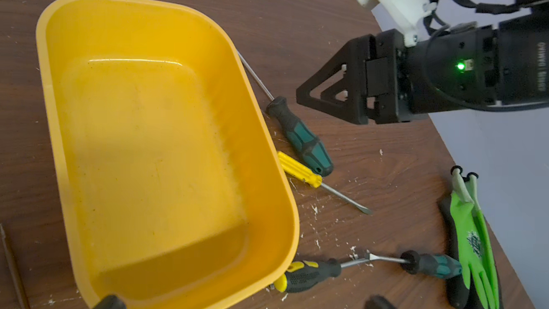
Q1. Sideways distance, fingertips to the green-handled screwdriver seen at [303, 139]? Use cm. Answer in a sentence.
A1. Laterally, the green-handled screwdriver seen at [303, 139] lies away from the gripper tips by 7.6 centimeters to the right.

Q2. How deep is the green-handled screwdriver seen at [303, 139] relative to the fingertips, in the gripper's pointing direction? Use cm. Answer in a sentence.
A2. Along where the gripper points, the separation between its tips and the green-handled screwdriver seen at [303, 139] is 24.1 centimeters.

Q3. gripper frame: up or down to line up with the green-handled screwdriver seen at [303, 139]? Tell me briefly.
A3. Go down.

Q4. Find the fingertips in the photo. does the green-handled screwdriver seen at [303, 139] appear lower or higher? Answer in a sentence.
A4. The green-handled screwdriver seen at [303, 139] is higher in the photo.

